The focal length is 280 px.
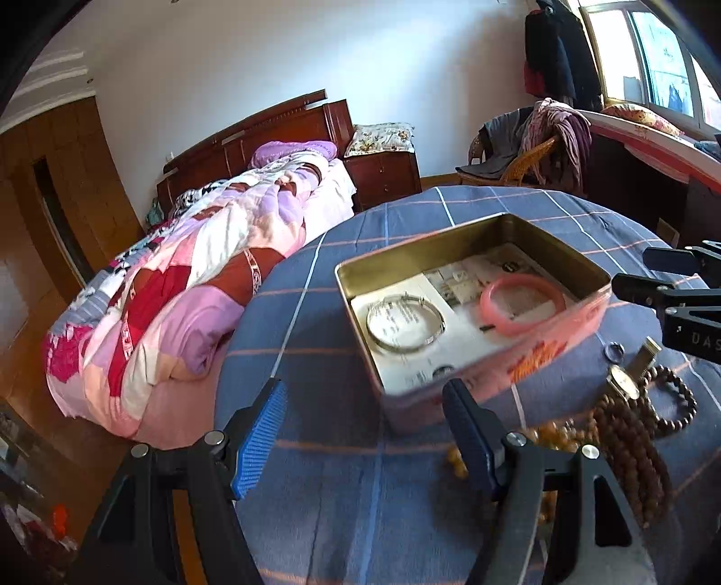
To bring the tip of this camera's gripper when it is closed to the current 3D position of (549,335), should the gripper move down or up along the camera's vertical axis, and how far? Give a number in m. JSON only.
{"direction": "up", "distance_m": 0.019}

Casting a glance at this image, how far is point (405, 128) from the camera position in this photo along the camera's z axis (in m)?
1.791

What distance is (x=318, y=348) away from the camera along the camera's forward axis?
0.762 feet

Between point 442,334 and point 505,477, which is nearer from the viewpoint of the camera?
point 505,477

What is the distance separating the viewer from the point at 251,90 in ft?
5.582

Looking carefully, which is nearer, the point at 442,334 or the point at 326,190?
the point at 442,334

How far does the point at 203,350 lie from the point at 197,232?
0.473 metres

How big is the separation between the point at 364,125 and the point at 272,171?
95.7 cm

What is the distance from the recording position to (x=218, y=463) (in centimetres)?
6.3

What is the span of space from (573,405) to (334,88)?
2.503 meters

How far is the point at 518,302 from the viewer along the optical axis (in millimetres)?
219

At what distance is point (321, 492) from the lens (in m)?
0.136

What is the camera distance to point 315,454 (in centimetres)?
15.8

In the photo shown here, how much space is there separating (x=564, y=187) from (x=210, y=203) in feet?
5.333

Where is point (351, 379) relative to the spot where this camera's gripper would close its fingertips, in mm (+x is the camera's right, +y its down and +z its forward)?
(-9, 17, 72)

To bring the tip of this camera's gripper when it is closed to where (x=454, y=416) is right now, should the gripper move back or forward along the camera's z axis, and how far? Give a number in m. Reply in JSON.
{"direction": "back", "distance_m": 0.039}

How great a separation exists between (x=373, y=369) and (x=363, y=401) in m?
0.046

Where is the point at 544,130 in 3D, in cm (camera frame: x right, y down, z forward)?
(70.4, -70.3, 73.5)

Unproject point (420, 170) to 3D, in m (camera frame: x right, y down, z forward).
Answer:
(0.500, -1.232, 2.191)

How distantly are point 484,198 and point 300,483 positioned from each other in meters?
0.439

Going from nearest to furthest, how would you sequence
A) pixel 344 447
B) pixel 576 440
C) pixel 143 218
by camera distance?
pixel 576 440 < pixel 344 447 < pixel 143 218

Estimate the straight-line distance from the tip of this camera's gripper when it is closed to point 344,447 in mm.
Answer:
60

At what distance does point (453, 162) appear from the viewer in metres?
2.126

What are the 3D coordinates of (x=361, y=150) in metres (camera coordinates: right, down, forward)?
(-0.016, -1.164, 1.786)

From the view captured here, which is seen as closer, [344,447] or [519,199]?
[344,447]

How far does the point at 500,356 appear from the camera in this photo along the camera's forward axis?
14.0 centimetres

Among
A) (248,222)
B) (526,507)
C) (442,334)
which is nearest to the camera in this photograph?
(526,507)
